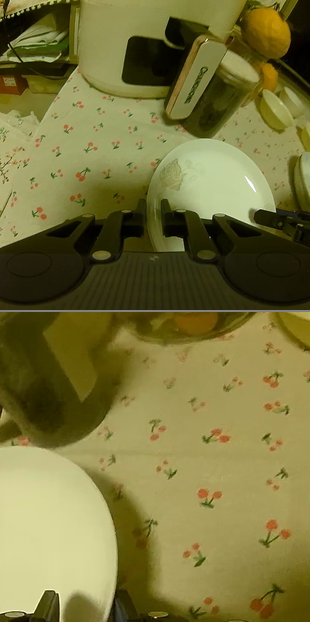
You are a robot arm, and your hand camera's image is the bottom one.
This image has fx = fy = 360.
Operator: Estimate the distance that separates the spot at pixel [240, 368] and the spot at pixel [132, 515]. Measure in millimetres.
Robot: 141 mm
Operator: From where this photo was taken, how far away is the spot at pixel [236, 330] (millimetres)?
Robot: 297 mm
Operator: which of the spot at pixel [105, 419] and the spot at pixel [300, 615] does the camera see from farther away
Robot: the spot at pixel [105, 419]
Operator: Give me the depth of the spot at pixel [261, 501]. Measure in millimetres.
Robot: 195 mm
